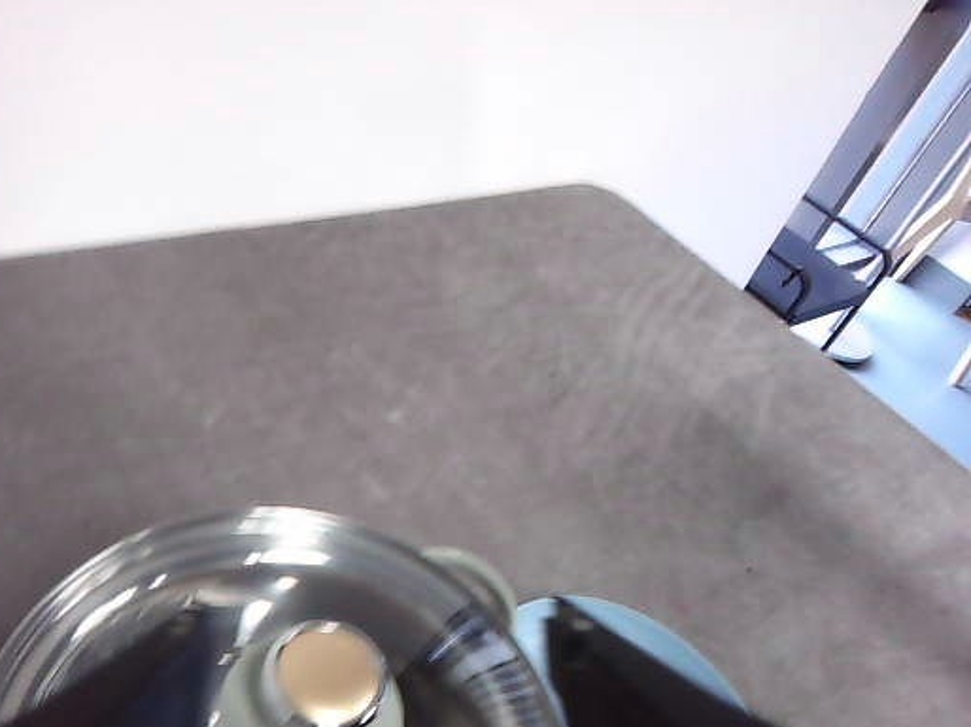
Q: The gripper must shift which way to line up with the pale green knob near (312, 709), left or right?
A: left
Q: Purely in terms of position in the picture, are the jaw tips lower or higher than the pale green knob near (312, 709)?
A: higher
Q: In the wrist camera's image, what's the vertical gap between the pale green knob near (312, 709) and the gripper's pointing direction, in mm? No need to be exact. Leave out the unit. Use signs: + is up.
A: -119
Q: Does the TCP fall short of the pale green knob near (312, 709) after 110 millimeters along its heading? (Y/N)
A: Y
